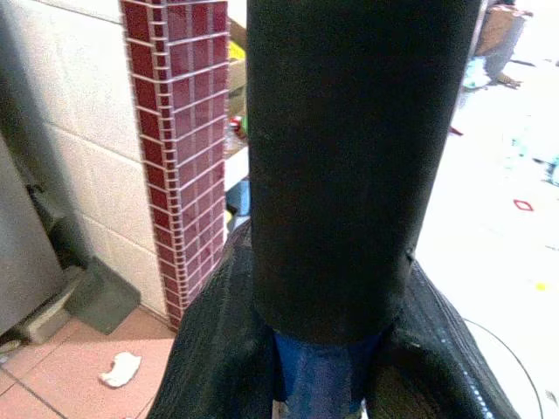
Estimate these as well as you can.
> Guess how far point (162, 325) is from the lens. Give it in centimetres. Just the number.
93
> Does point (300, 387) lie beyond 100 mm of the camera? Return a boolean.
False
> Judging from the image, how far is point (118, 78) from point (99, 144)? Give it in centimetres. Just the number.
18
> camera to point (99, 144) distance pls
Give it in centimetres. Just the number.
69
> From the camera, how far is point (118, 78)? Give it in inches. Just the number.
22
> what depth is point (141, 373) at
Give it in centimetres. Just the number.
83
